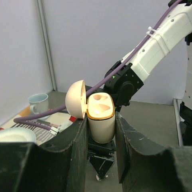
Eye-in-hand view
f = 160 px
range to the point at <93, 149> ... 373 mm
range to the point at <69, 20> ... 823 mm
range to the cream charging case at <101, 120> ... 116 mm
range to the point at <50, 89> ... 1031 mm
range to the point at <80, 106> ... 117 mm
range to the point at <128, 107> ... 767 mm
